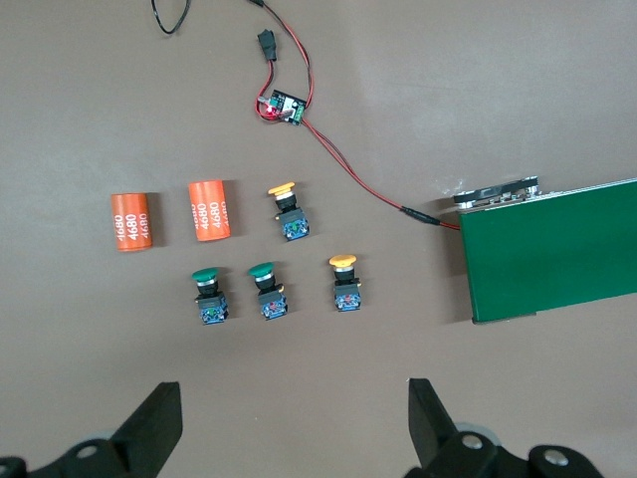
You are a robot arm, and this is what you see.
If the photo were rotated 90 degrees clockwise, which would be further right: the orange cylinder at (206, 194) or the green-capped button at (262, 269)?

The orange cylinder.

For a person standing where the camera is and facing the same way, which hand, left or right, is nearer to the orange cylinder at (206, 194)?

Left.

